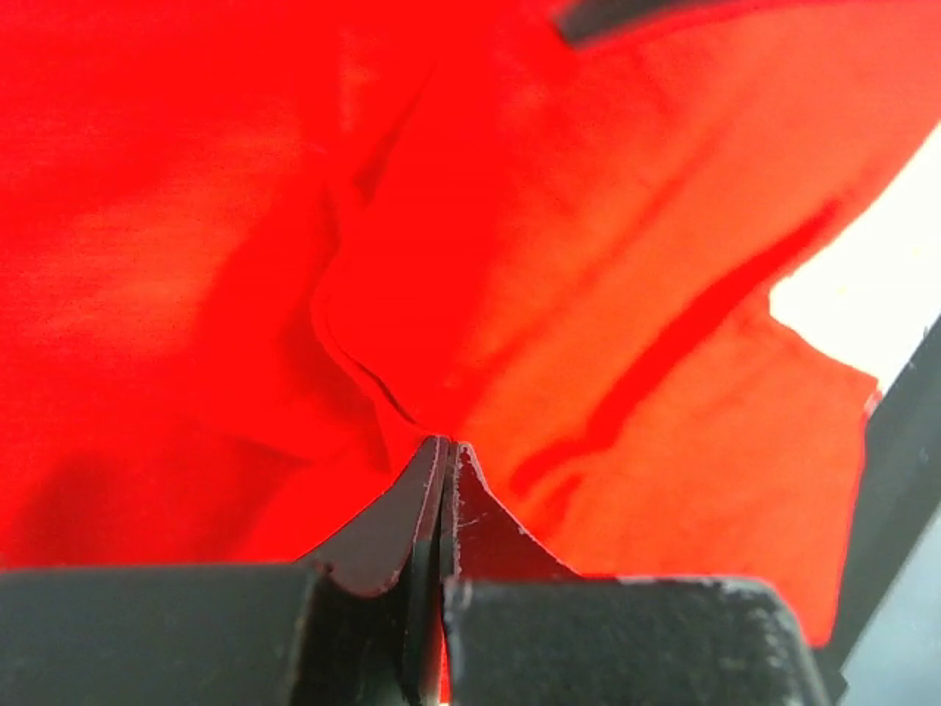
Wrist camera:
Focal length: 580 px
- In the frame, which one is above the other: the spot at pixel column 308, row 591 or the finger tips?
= The finger tips
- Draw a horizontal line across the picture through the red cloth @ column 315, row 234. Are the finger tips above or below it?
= Below
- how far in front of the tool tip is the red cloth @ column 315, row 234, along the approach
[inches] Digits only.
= 2.7
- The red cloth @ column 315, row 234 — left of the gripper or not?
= Yep
